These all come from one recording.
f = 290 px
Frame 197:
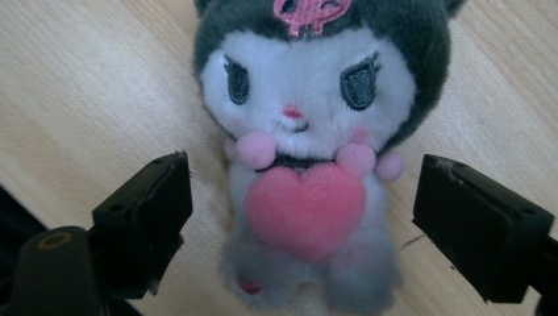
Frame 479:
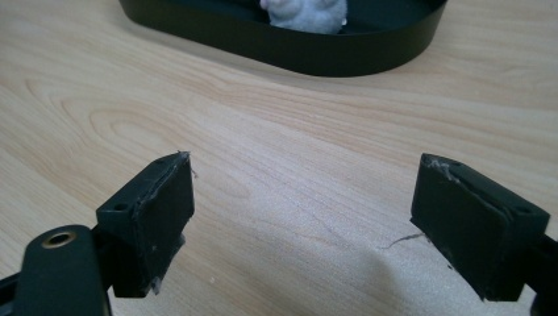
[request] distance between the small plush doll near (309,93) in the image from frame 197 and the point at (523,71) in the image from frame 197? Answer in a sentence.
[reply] It's about 10.2 centimeters.
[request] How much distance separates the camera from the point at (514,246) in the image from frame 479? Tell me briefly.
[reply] Around 6.2 centimeters.
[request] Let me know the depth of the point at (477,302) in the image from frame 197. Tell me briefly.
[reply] Around 12.8 centimeters.
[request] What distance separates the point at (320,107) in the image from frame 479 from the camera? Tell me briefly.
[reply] Approximately 17.2 centimeters.
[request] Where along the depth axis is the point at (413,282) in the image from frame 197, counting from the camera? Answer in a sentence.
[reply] It's roughly 12.6 centimeters from the lens.
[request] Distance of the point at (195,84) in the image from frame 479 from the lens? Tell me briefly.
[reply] Maybe 19.3 centimeters.
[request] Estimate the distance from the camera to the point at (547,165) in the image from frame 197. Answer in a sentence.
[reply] The depth is 11.9 centimeters.
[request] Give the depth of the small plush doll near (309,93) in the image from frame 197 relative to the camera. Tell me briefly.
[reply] Looks like 6.9 centimeters.
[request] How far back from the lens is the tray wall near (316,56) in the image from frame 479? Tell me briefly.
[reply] Looks like 17.8 centimeters.
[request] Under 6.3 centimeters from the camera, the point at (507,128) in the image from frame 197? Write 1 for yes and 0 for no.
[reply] 0
